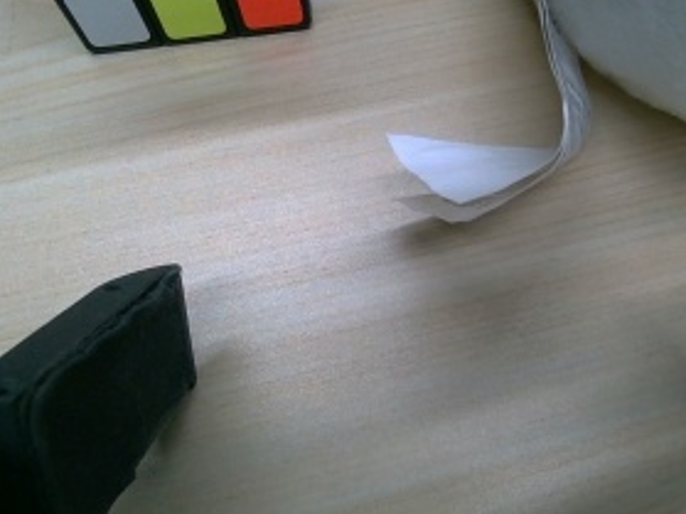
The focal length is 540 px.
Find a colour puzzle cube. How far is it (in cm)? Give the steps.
Location: (178, 3)
Edges: (62, 9), (308, 9)
Size in the image = 308 - 62 = 246 px
Physical size: about 5.5 cm
Distance from the camera = focal length * physical size / size in the image = 540 * 5.5 / 246 = 12.1 cm
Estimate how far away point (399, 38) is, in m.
0.135
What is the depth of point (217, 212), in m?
0.112
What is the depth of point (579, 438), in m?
0.093
